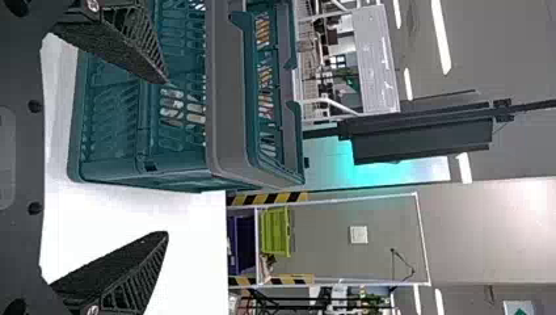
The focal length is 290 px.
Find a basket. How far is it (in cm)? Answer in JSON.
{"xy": [143, 138], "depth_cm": 32.8}
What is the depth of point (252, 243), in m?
2.084
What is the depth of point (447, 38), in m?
3.908
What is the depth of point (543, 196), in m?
1.907
